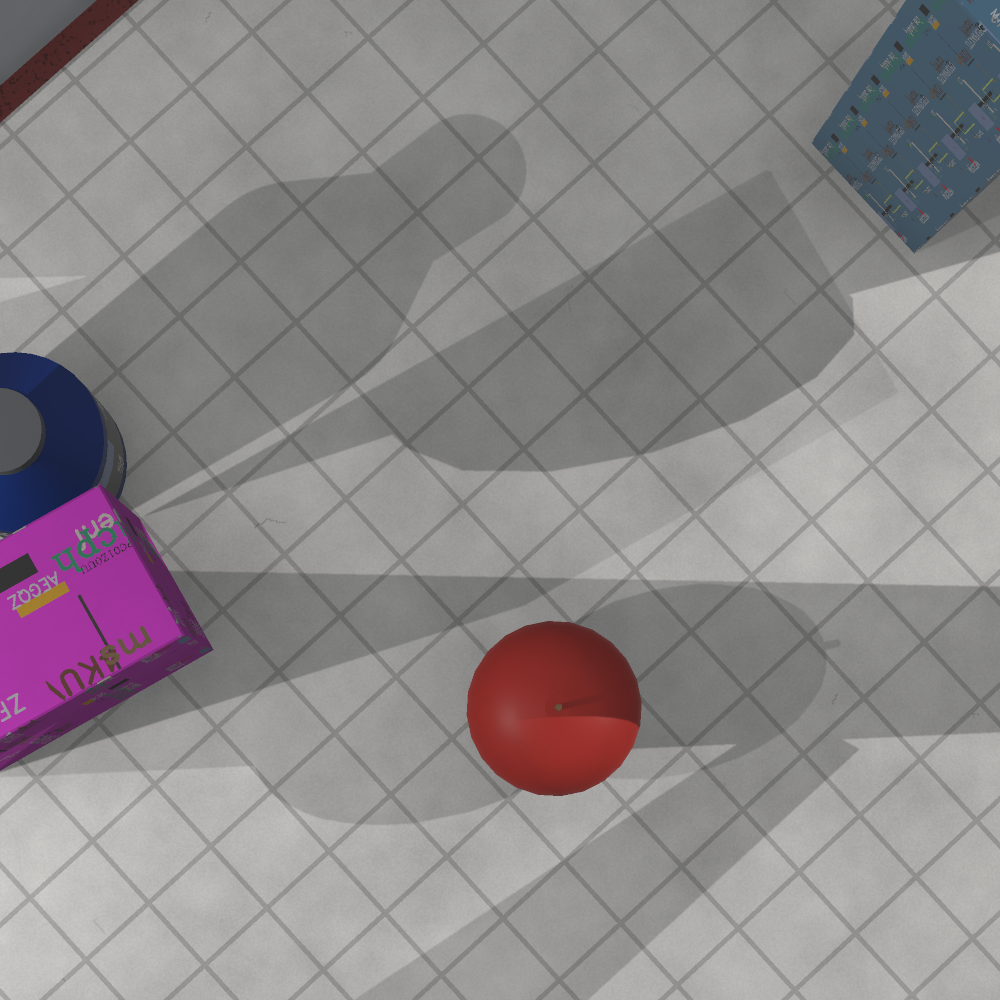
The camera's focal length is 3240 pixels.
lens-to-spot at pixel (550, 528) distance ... 1.3 m
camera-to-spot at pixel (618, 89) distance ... 1.3 m
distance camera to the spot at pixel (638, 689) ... 1.3 m
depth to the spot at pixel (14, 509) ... 1.2 m
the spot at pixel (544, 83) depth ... 1.3 m
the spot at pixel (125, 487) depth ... 1.3 m
